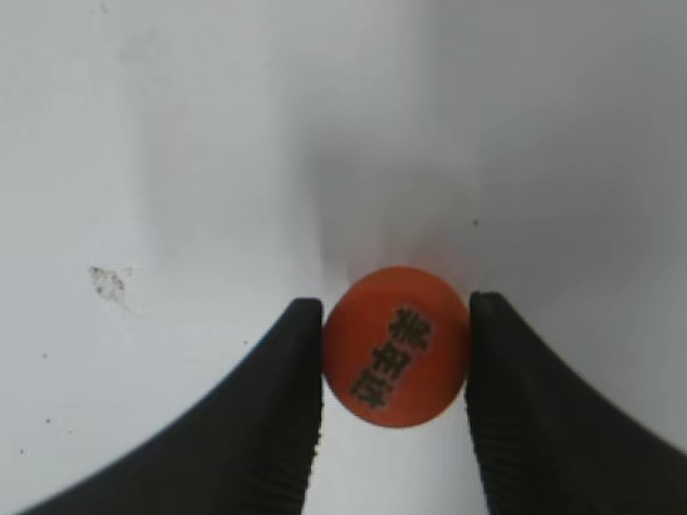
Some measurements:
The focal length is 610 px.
How far away is the cap at (397,345) from the hand's fingertips? Roughly is fine.
=> The cap at (397,345) lies roughly 1 centimeter from the fingertips.
